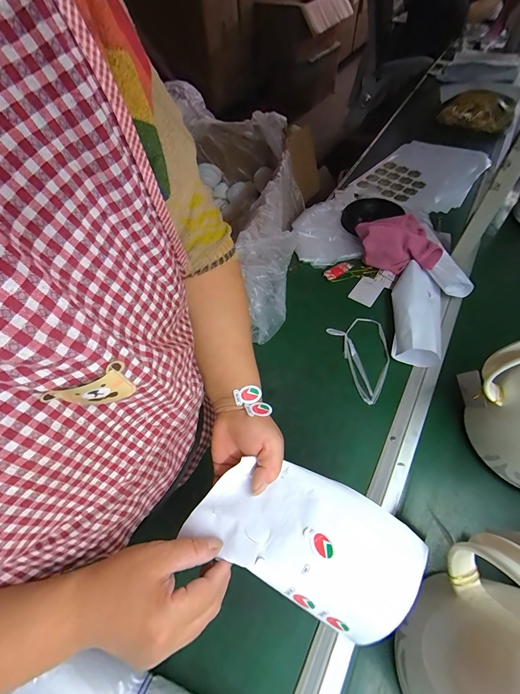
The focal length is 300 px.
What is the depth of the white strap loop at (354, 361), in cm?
52.9
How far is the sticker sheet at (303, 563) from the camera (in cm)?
27.8
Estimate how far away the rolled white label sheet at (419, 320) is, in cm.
54.6
